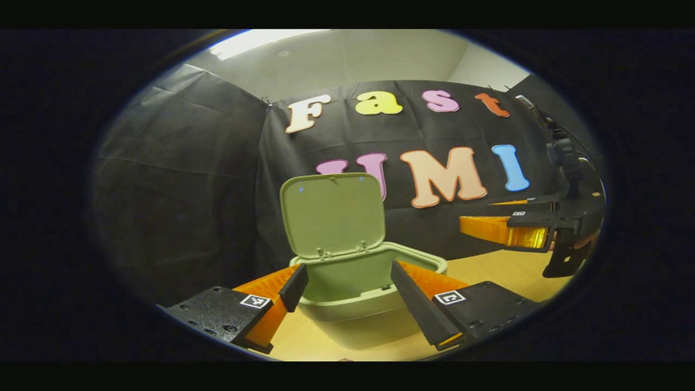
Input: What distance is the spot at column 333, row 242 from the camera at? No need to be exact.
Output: 32 centimeters
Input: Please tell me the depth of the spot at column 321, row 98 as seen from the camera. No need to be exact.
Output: 85 centimeters
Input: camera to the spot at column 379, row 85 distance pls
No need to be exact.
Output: 78 centimeters
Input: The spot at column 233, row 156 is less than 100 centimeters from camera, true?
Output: Yes
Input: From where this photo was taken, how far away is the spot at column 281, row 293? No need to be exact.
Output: 9 centimeters
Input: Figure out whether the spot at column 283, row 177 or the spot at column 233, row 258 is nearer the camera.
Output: The spot at column 233, row 258
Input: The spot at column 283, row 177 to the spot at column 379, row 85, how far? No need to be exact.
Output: 81 centimeters
